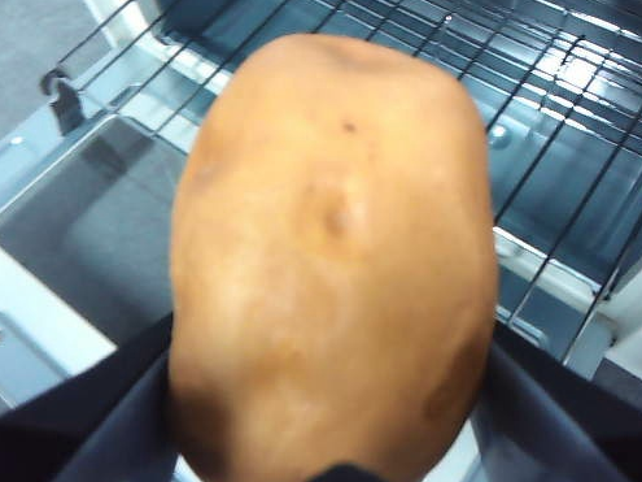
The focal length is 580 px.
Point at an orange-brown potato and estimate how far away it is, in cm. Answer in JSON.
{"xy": [330, 268], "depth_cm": 8.2}
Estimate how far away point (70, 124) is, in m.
0.30
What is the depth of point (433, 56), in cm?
33.3
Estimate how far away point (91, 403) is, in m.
0.10
